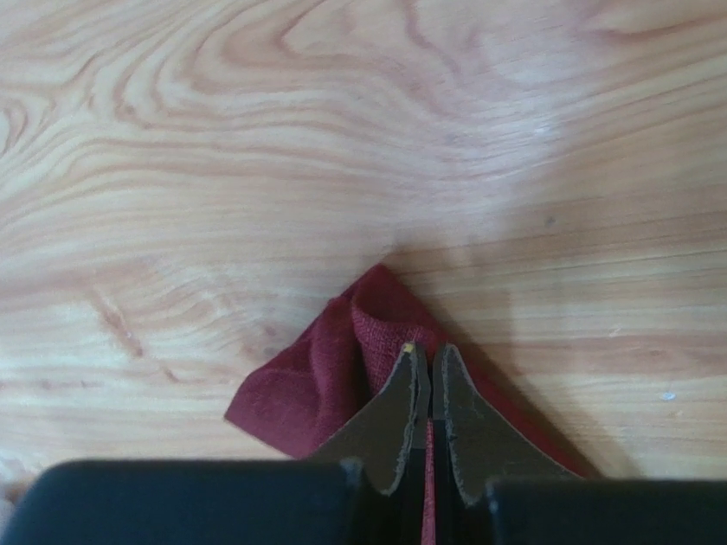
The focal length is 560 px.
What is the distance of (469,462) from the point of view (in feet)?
0.243

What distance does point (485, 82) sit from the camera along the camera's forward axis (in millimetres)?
139

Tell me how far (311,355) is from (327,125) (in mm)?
75

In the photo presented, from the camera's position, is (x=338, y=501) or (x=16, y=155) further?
(x=16, y=155)

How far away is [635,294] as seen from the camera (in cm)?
14.5

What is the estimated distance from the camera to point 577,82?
0.128 meters

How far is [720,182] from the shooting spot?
0.400 ft

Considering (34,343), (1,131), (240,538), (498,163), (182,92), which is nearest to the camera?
(240,538)

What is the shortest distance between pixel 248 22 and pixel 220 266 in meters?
0.092

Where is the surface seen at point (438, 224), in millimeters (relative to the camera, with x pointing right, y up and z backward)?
(23, 14, -165)

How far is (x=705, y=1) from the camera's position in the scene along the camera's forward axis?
0.355 ft

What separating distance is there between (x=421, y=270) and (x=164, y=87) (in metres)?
0.102

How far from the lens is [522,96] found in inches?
5.35

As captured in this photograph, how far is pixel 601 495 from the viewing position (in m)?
0.030

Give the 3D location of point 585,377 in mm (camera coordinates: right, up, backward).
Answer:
(69, -33, -166)

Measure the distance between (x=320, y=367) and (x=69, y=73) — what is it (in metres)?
0.135

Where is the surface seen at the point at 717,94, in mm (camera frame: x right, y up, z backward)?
(77, 39, -114)

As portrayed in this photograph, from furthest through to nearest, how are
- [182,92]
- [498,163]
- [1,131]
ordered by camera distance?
[1,131] > [182,92] > [498,163]

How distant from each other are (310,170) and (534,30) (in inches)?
3.14

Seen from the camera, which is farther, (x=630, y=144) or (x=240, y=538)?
(x=630, y=144)

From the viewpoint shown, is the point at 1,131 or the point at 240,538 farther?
the point at 1,131

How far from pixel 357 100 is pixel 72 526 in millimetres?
142

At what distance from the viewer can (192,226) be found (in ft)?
0.716
